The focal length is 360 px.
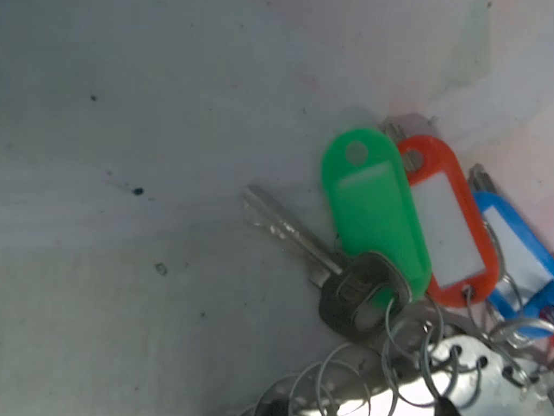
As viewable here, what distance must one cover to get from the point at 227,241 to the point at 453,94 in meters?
0.07

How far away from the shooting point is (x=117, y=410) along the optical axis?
109 mm

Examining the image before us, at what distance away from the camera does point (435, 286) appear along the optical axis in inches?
3.85

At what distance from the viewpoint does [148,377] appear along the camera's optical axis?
10.8 cm

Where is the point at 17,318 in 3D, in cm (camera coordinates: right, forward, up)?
(-6.2, 10.7, -2.5)

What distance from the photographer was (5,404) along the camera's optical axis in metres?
0.11

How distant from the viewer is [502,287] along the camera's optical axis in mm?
98

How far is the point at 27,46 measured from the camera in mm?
101

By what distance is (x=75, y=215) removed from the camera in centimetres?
10.4

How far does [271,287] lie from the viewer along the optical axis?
0.10 meters

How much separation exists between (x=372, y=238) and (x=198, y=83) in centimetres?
5.9

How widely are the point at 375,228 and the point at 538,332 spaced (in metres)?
0.06

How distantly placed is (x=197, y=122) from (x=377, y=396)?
0.291ft

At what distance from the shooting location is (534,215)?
0.10m

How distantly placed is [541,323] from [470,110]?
0.07 m

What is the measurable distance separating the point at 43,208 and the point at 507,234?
0.12 metres

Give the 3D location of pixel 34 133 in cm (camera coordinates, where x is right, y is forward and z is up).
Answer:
(-5.6, 10.3, 1.7)

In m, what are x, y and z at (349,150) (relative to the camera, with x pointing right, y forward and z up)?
(0.020, 0.096, 0.014)
